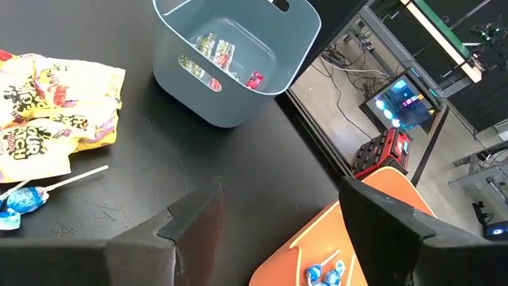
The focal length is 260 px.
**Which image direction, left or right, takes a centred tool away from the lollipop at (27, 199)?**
Right

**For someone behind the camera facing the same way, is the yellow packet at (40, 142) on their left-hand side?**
Yes

